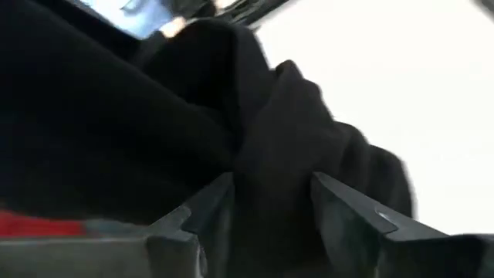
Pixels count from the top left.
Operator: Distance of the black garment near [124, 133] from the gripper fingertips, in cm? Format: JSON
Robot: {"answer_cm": 6.4}
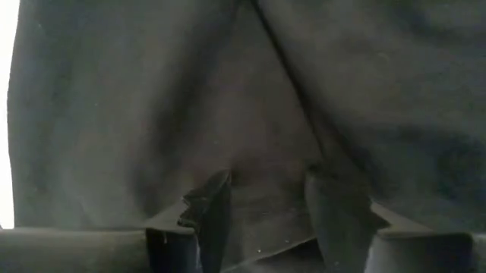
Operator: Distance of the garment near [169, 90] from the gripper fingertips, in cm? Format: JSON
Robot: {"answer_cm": 6.2}
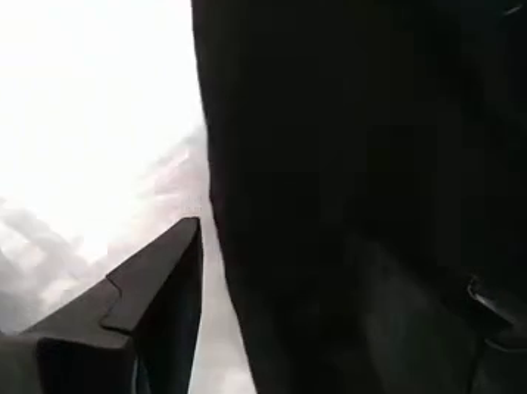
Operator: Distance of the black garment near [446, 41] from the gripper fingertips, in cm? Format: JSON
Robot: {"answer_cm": 6.4}
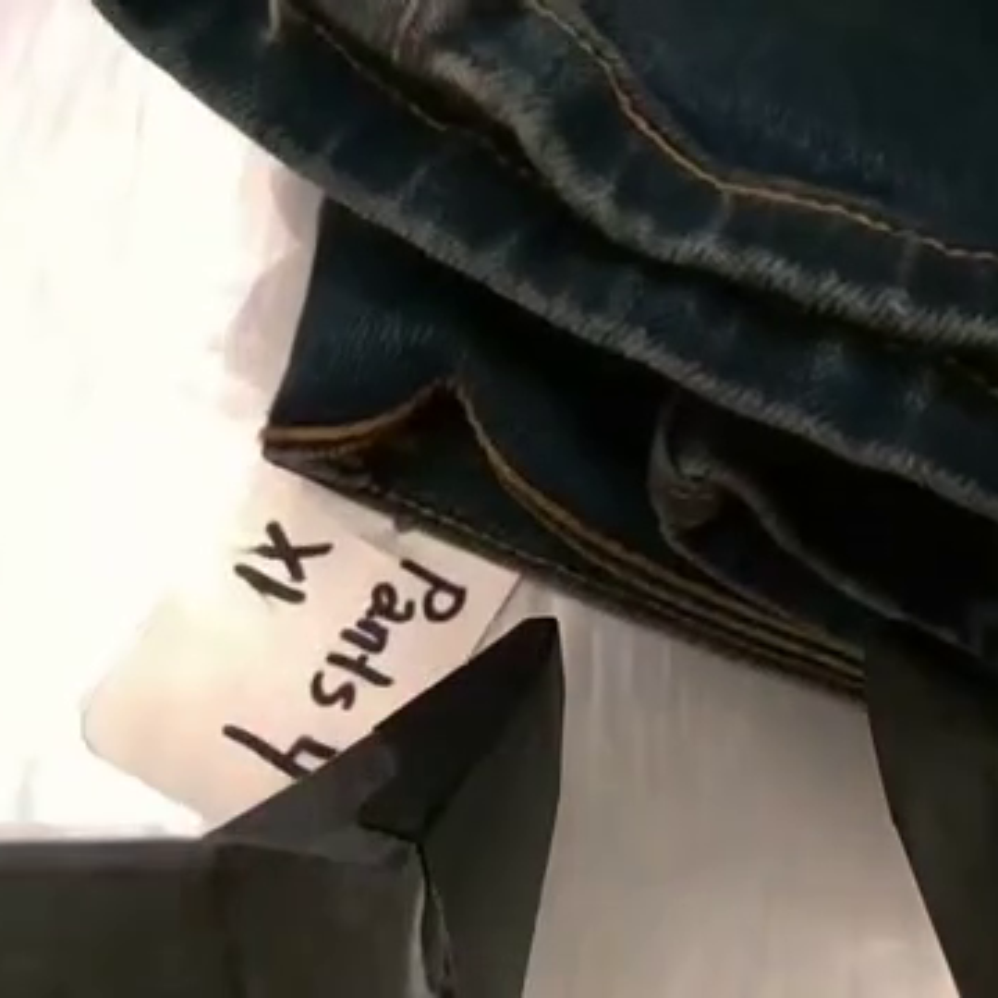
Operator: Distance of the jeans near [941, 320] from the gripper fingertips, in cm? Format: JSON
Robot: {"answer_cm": 4.9}
